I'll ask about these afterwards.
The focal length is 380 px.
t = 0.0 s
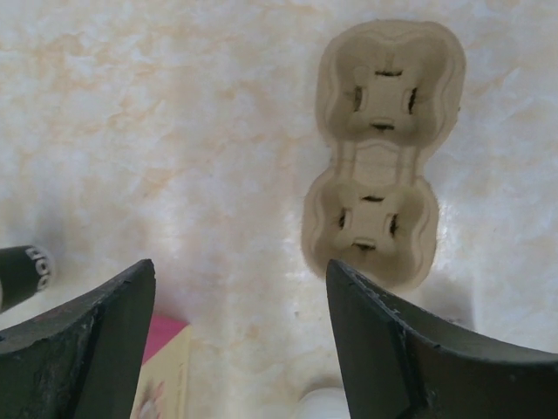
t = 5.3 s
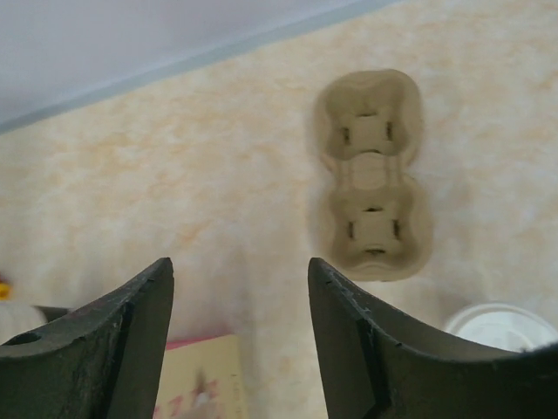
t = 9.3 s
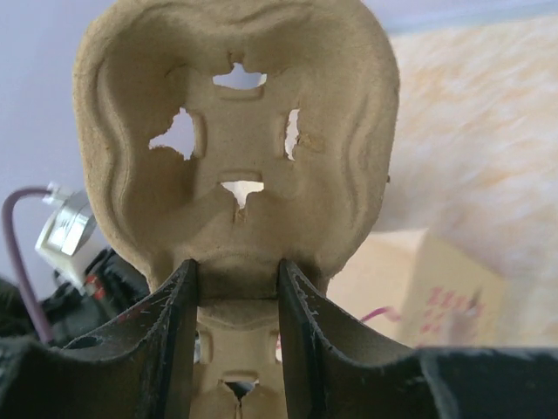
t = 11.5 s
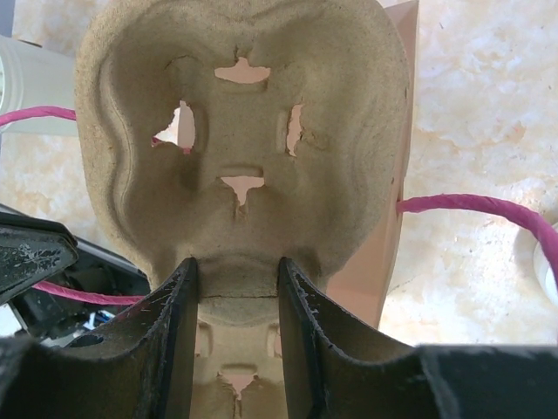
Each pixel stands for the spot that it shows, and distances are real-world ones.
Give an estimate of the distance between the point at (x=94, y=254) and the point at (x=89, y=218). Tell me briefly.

That's roughly 0.053 meters.

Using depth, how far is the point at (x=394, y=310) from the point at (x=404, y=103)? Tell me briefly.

0.348 meters

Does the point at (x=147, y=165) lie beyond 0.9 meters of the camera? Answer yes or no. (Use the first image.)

no

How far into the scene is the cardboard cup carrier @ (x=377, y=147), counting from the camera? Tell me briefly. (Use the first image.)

The camera is 0.305 meters from the cardboard cup carrier @ (x=377, y=147).

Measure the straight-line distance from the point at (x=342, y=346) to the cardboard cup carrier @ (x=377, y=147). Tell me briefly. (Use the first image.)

It's about 0.211 meters.

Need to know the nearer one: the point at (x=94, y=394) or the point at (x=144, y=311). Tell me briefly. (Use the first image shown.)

That's the point at (x=94, y=394).

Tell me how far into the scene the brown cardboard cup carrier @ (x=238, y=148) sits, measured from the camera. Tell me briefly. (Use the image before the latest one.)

About 0.161 meters from the camera.

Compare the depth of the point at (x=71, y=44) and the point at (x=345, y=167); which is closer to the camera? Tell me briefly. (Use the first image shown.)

It's the point at (x=345, y=167).

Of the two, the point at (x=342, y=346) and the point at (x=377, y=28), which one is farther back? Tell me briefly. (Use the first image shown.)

I'd go with the point at (x=377, y=28).

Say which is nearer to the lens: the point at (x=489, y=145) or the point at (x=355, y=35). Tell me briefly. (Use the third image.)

It's the point at (x=355, y=35).

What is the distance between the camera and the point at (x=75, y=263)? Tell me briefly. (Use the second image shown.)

Approximately 0.542 meters.

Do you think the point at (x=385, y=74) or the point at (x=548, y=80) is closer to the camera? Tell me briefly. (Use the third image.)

The point at (x=385, y=74) sits closer.

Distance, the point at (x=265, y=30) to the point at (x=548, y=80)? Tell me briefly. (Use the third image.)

About 0.576 meters, straight-line.

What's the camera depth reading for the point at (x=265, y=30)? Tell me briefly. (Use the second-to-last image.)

About 0.118 meters from the camera.

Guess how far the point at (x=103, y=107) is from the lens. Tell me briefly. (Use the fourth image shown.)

The point at (x=103, y=107) sits about 0.114 meters away.

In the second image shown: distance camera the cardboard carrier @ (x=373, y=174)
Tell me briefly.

It's about 0.382 meters away.

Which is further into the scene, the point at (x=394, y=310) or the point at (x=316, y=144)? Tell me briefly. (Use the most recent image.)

The point at (x=394, y=310) is more distant.

